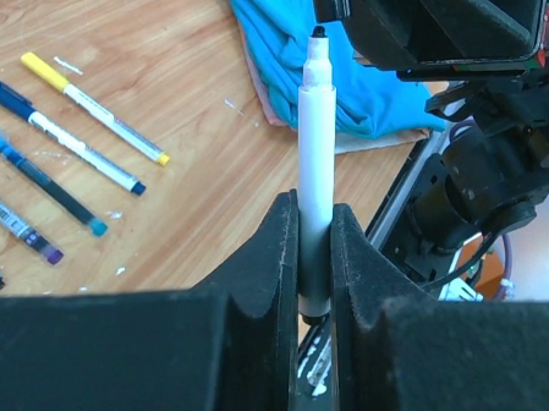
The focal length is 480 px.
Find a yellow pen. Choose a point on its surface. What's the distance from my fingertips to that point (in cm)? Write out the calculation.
Where the fingertips would meet: at (316, 210), depth ~ 14.9 cm
Yellow pen: at (31, 60), depth ~ 37.8 cm
Forward = object depth - fingertip depth = 37.8 - 14.9 = 22.9 cm
Right of the fingertips ~ -23.0 cm
Down from the fingertips ~ -9.1 cm
Straight-line distance = sqrt(forward**2 + right**2 + down**2) = sqrt(22.9**2 + (-23.0)**2 + (-9.1)**2) = 33.7 cm
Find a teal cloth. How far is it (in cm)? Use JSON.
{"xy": [378, 104], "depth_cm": 51.1}
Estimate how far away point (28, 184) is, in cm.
33.5
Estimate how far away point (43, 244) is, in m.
0.313
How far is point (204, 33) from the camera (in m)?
0.501
